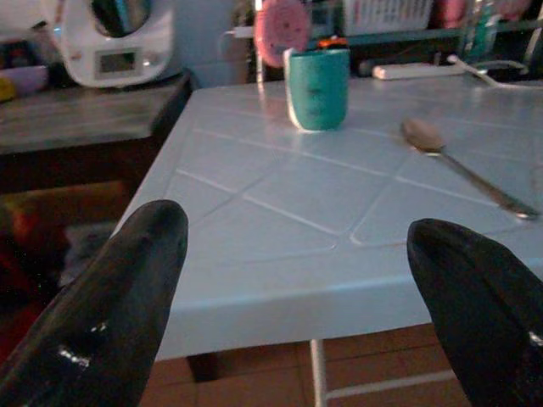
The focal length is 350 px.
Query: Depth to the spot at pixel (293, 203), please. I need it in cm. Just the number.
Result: 29.4
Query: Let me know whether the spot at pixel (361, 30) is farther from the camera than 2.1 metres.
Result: no
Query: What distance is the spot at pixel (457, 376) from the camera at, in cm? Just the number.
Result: 7.8
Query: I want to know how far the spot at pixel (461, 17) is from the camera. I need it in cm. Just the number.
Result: 84.1
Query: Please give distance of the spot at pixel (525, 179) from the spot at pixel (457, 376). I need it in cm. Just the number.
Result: 29.2
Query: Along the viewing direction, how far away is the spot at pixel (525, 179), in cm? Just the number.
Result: 29.9
